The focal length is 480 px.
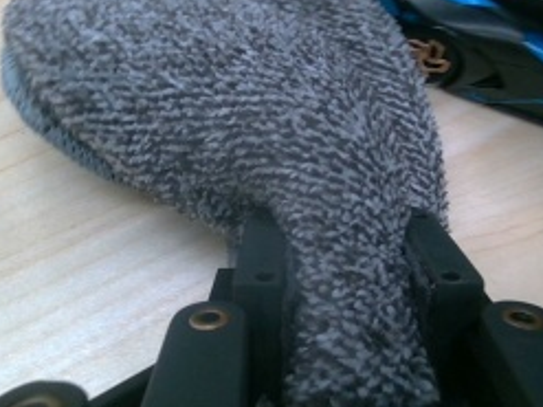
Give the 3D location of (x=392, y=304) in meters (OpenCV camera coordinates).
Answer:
(0.020, 0.016, 0.076)

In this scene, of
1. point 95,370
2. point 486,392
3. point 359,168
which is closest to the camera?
point 486,392

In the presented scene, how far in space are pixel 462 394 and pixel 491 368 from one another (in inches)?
0.48

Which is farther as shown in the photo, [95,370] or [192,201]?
[95,370]

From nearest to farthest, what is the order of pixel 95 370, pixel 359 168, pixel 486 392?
pixel 486 392 → pixel 359 168 → pixel 95 370

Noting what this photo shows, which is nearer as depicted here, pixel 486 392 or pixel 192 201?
pixel 486 392

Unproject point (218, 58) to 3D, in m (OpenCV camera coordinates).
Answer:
(-0.009, -0.026, 0.086)

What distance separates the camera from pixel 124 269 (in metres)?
0.13

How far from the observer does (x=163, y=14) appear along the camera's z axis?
9.1 cm

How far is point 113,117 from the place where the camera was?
0.285ft

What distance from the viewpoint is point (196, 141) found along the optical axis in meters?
0.09

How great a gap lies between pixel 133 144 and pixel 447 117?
0.10 metres

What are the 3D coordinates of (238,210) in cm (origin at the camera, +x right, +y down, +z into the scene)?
(-0.6, 0.1, 9.0)

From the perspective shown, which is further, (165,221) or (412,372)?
(165,221)

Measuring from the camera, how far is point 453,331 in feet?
0.23

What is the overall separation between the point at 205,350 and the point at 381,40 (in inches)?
2.82

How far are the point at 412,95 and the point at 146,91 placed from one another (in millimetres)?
51

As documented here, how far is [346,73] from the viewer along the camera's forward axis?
93mm

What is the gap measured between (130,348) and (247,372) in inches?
2.76

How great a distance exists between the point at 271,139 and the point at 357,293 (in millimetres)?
30

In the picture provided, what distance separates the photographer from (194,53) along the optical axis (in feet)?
0.28

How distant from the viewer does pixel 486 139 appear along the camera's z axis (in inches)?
5.72

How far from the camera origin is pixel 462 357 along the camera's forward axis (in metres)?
0.07
